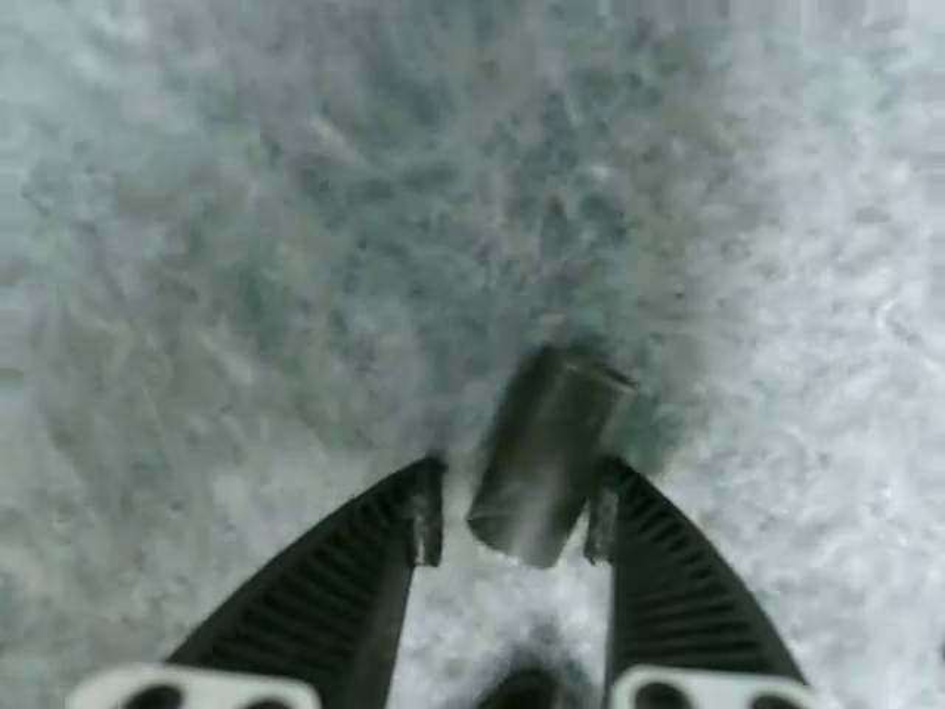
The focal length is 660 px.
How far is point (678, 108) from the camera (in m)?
0.111
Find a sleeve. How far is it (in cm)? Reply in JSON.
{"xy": [548, 451], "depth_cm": 11.5}
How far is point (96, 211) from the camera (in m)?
0.107
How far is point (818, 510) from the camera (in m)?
0.127
